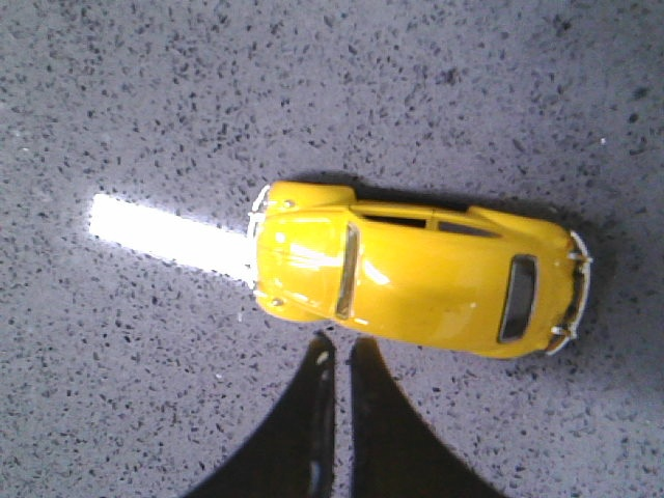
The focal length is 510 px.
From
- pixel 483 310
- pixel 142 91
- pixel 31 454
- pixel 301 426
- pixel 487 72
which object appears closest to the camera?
pixel 301 426

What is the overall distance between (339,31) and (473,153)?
0.062 meters

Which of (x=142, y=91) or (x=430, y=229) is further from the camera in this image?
(x=142, y=91)

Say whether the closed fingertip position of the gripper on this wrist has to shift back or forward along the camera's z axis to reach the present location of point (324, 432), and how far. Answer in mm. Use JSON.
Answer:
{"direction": "back", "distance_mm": 36}

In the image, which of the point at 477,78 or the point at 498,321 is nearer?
the point at 498,321

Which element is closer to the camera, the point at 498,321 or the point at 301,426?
the point at 301,426

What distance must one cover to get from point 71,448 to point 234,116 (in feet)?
0.523

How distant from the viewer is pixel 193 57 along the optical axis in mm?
186

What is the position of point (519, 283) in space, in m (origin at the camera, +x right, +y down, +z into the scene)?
(0.053, 0.013, 0.147)

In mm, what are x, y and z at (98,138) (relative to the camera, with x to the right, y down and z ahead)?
(-91, -38, 197)

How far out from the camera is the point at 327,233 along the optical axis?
15.6 centimetres

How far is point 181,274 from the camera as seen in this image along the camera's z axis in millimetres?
200

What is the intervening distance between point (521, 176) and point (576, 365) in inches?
2.71

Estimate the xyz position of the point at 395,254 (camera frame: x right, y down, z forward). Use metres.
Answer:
(0.017, 0.005, 0.145)

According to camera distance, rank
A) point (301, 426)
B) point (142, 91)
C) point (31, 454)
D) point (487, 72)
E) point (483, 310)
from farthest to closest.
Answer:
point (31, 454) → point (142, 91) → point (487, 72) → point (483, 310) → point (301, 426)

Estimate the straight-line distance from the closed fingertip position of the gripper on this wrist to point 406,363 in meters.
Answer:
0.079

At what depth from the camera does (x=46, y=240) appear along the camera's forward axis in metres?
0.206

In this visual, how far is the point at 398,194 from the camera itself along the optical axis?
18.0cm

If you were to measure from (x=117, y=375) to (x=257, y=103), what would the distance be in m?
0.126

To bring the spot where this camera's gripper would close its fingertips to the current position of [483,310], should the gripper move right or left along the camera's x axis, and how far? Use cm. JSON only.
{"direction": "right", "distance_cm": 4.2}

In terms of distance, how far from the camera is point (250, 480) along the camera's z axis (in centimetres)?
6.4

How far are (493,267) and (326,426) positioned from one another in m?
0.080

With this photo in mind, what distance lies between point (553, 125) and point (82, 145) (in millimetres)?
172

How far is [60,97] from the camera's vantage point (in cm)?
19.7

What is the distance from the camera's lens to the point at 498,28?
6.52 inches

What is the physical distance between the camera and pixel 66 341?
213 millimetres

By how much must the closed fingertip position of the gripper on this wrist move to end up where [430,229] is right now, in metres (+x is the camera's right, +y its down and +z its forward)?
(0.027, -0.034, 0.033)
